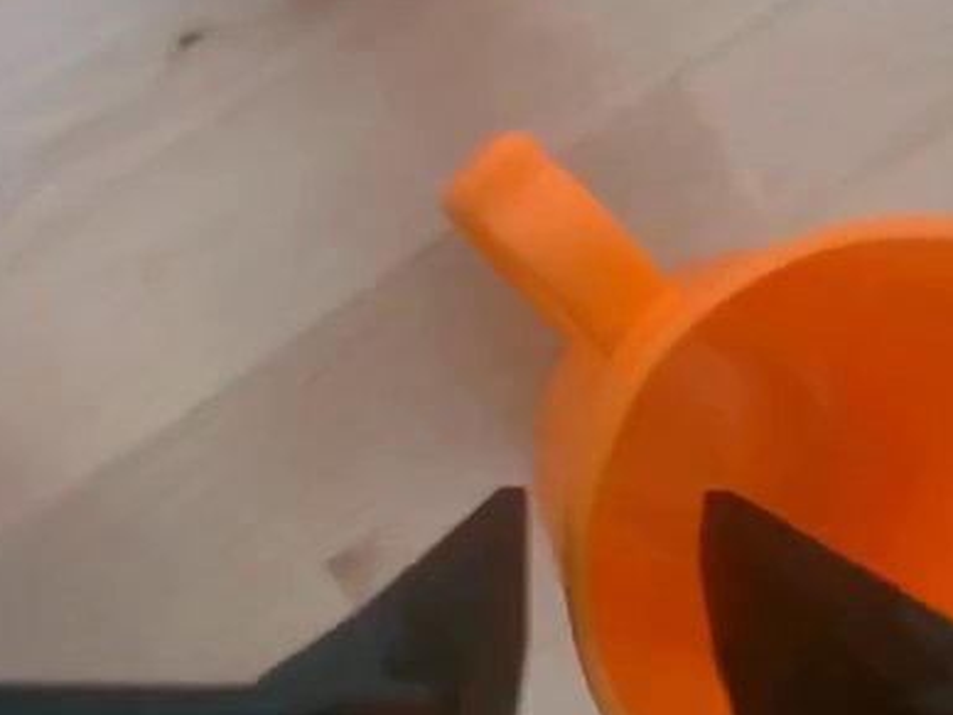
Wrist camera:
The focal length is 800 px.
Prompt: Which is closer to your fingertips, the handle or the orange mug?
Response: the handle

